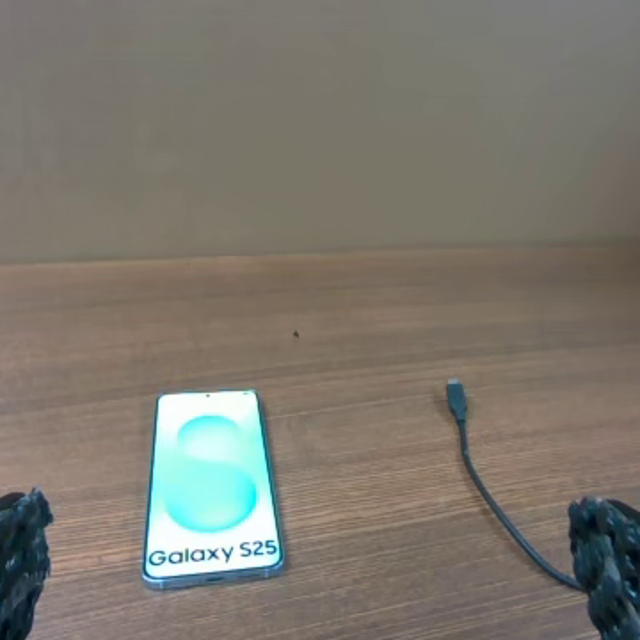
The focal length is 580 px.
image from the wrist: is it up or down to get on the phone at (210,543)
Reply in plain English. Down, in the camera frame.
